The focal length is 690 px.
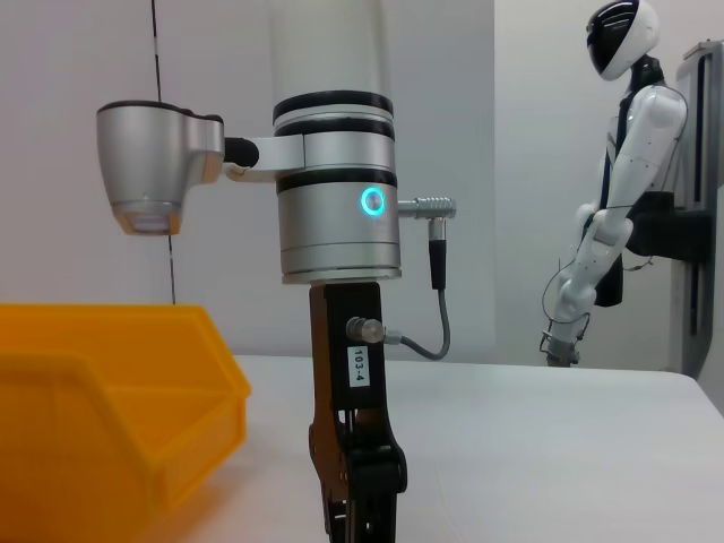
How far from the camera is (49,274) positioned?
0.894 metres

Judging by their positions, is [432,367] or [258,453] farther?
[432,367]

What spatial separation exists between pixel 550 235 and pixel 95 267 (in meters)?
1.920

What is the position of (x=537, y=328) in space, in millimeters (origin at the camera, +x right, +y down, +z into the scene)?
(676, 200, 2551)

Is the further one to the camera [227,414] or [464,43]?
[464,43]

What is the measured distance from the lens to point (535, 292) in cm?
253.8

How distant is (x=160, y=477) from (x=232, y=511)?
0.294 ft

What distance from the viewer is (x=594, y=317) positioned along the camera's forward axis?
2.576 m

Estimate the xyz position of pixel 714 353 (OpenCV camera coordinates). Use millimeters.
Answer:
(929, 204, 1800)

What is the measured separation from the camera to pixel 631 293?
252.5 cm

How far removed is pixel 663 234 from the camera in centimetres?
188.5

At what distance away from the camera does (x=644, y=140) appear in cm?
171.1

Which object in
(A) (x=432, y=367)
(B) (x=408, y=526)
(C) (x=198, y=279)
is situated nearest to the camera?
(B) (x=408, y=526)

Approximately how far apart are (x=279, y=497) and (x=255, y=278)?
16.34 inches

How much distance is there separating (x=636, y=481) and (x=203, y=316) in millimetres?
316

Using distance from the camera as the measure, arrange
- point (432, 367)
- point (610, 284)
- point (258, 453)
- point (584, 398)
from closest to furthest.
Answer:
point (258, 453) → point (584, 398) → point (432, 367) → point (610, 284)

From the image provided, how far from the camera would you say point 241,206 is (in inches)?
32.89

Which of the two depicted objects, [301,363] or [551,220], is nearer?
[301,363]

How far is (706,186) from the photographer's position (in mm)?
1860

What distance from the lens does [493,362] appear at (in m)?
0.785

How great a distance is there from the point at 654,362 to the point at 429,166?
2.068m

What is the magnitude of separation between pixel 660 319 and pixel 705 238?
76.2 cm

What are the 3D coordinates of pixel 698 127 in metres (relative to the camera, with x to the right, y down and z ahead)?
(0.934, -0.401, 1.892)
